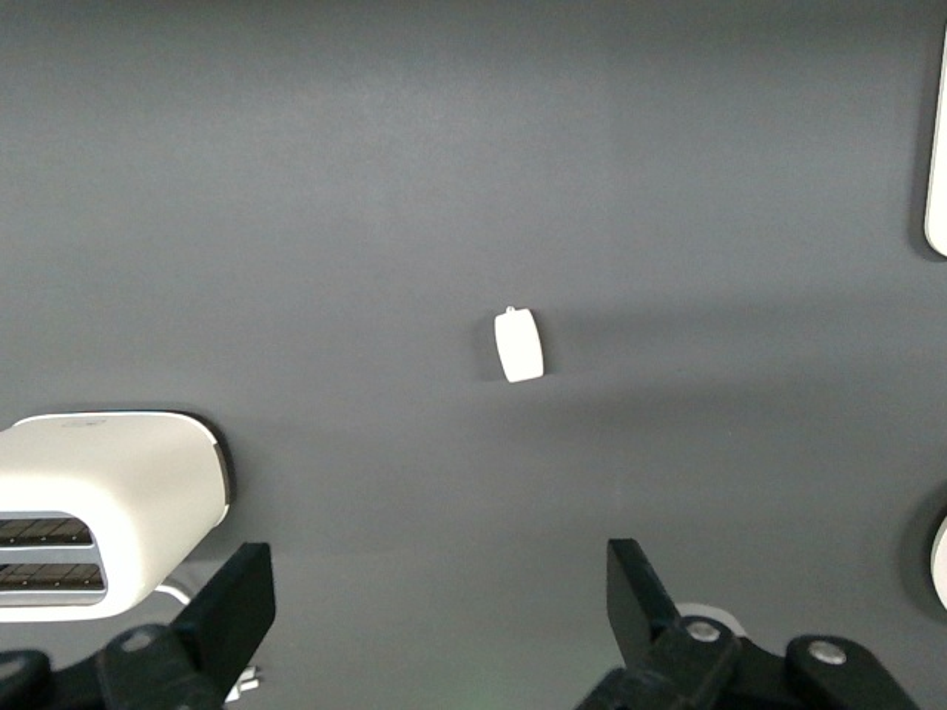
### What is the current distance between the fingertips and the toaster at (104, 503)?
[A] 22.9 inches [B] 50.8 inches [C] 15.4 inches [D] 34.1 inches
C

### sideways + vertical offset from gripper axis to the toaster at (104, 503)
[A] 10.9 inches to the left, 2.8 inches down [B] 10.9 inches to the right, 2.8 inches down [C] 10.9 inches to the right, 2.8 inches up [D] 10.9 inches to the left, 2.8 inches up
A

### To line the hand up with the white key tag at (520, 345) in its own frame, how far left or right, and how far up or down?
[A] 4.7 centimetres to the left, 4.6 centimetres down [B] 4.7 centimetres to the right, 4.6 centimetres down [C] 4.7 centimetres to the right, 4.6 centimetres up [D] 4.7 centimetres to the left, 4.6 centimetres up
C

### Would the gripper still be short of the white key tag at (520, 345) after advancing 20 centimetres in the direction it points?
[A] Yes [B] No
A

